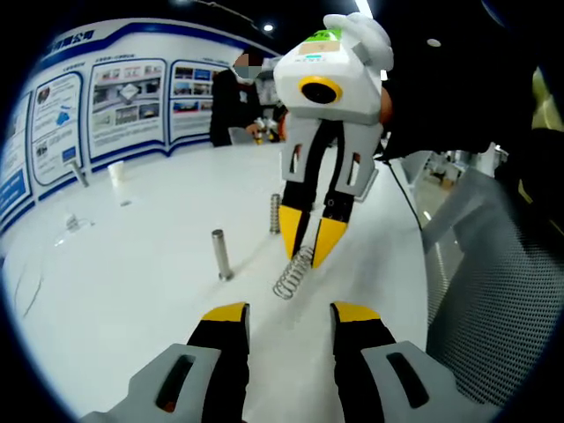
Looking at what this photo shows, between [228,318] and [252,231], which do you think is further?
[252,231]

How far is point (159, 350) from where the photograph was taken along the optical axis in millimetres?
99

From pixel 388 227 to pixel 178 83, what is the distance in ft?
8.123

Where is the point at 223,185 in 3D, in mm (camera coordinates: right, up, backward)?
(-162, 79, -454)

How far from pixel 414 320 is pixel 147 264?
31.9cm

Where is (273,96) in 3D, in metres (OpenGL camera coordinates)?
(-0.190, 1.732, -2.299)

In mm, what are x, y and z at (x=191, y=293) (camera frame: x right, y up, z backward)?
(-98, -80, -164)

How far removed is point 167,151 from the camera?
1.804m

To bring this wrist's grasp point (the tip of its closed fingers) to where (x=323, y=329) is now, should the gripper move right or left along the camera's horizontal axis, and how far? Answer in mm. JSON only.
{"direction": "right", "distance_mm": 29}

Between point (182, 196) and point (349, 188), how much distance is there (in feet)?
1.259

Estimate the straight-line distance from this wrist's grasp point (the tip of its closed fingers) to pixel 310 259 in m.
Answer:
0.053

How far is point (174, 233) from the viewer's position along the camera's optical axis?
0.843ft

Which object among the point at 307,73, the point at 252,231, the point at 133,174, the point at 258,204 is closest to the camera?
the point at 307,73

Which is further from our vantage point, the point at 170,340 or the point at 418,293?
the point at 418,293

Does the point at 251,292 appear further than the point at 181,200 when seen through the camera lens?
No

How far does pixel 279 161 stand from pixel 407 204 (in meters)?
0.513

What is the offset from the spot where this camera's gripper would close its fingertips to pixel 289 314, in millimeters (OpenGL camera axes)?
(-1, -31, -40)

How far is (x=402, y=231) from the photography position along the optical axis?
0.970 ft

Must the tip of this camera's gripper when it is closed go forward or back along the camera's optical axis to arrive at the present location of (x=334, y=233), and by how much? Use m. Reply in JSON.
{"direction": "forward", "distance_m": 0.026}

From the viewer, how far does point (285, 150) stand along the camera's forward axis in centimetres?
15.7

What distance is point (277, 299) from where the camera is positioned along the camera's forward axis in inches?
6.72

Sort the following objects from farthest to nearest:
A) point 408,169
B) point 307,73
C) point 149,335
point 408,169
point 149,335
point 307,73

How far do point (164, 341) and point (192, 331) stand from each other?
0.099 ft

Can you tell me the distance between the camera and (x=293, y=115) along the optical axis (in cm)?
14.8

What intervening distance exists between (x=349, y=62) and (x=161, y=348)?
0.803ft

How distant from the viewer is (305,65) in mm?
80

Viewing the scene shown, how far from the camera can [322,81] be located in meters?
0.084
